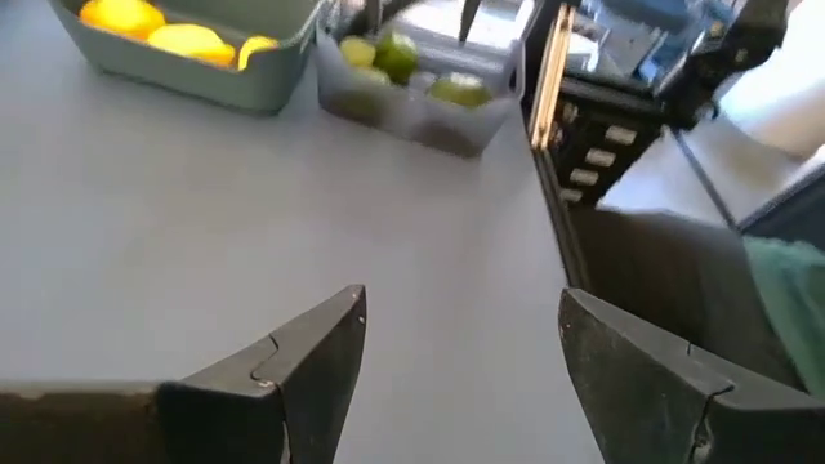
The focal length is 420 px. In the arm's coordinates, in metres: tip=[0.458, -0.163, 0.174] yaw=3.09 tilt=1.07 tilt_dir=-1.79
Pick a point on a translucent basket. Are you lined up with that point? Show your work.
Translucent basket: at (413, 105)
Going straight down, the gripper lands at: (348, 458)
Offset right in the picture ≈ 0.020 m
Offset up in the picture ≈ 0.282 m
Picture right, in the arm's axes = (cos(yaw), sin(yaw)) = (cos(3.09), sin(3.09)) = (-0.999, 0.052)
Picture up, in the arm's axes = (-sin(yaw), cos(yaw)) = (-0.052, -0.999)
Move = offset right · picture right + offset up · picture up = 0.020 · (-0.999, 0.052) + 0.282 · (-0.052, -0.999) = (-0.035, -0.281) m
New position = tip + move = (0.458, -0.163) + (-0.035, -0.281) = (0.423, -0.444) m
Length of the move = √((-0.035)² + (-0.281)²) = 0.283 m
Lined up (within 0.02 m)? 0.283 ≥ 0.02, so no
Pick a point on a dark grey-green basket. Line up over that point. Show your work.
Dark grey-green basket: at (264, 77)
Going straight down, the gripper lands at: (348, 458)
Offset right in the picture ≈ -0.107 m
Offset up in the picture ≈ 0.268 m
Picture right, in the arm's axes = (cos(yaw), sin(yaw)) = (cos(3.09), sin(3.09)) = (-0.999, 0.052)
Picture up, in the arm's axes = (-sin(yaw), cos(yaw)) = (-0.052, -0.999)
Move = offset right · picture right + offset up · picture up = -0.107 · (-0.999, 0.052) + 0.268 · (-0.052, -0.999) = (0.093, -0.273) m
New position = tip + move = (0.458, -0.163) + (0.093, -0.273) = (0.551, -0.436) m
Length of the move = √(0.093² + (-0.273)²) = 0.288 m
Lined up before moving (within 0.02 m)? 0.288 ≥ 0.02, so no
